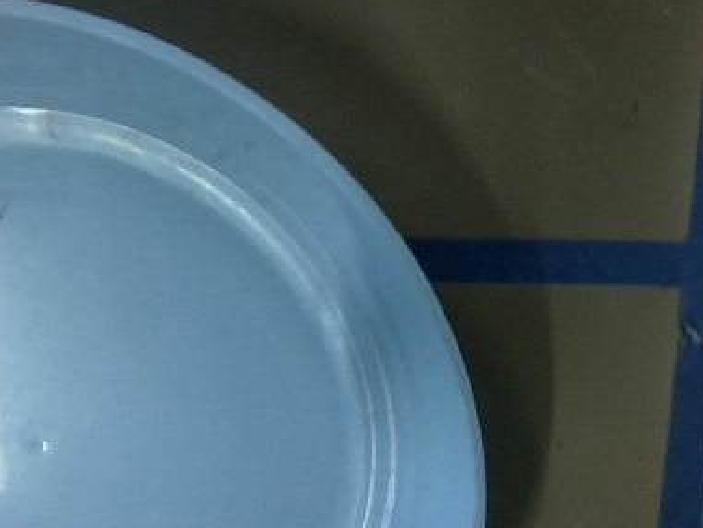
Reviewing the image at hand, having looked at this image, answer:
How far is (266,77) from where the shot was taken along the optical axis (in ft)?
0.580

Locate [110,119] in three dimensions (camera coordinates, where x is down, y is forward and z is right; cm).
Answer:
(-3.0, 17.9, -5.0)

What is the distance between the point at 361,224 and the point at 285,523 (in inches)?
3.12

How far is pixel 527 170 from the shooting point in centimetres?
17.9

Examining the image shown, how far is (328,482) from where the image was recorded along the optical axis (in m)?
0.197

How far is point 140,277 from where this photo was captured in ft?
0.615

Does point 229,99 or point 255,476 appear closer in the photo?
point 229,99

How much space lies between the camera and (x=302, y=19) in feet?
0.568

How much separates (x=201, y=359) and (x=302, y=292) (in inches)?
1.11

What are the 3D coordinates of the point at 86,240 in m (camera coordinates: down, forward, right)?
(-0.005, 0.186, -0.057)

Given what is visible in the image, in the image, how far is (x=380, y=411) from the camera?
18.9cm

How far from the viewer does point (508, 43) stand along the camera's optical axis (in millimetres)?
172

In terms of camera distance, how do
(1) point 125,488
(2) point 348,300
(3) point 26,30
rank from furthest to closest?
(1) point 125,488 → (2) point 348,300 → (3) point 26,30

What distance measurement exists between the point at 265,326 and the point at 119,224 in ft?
0.125

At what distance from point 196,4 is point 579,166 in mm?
85

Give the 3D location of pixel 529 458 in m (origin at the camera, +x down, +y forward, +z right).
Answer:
(0.044, 0.196, 0.040)

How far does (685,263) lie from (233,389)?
102 mm

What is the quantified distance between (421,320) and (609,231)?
0.151 ft

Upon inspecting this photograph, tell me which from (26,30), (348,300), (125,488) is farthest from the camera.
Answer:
(125,488)

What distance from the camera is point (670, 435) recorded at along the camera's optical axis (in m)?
0.193

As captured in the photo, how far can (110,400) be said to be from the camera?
0.196 m

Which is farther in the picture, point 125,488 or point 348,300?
point 125,488
